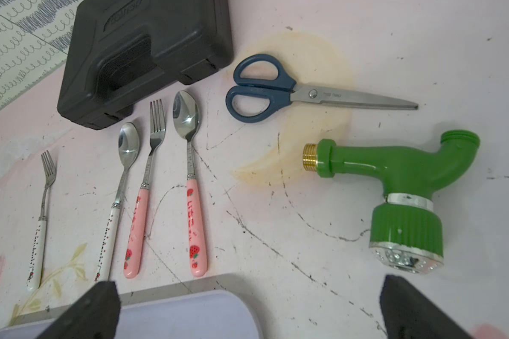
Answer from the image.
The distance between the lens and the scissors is 26.9 cm.
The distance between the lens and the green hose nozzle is 17.7 cm.
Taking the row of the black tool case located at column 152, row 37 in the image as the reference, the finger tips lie below it.
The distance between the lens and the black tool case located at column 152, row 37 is 30.2 cm.
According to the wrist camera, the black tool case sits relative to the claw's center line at 3.6 cm up.
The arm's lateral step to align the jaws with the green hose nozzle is 10.2 cm to the right.
